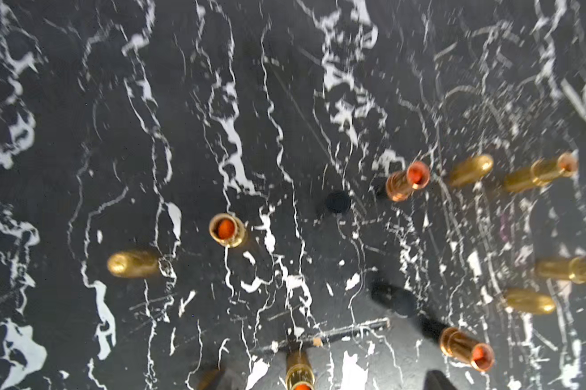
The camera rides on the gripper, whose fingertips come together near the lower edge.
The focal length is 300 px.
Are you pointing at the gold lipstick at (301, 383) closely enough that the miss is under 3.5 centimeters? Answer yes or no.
No

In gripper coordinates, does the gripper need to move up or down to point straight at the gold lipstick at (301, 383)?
Down

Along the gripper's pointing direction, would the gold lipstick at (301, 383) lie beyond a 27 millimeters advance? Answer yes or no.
Yes

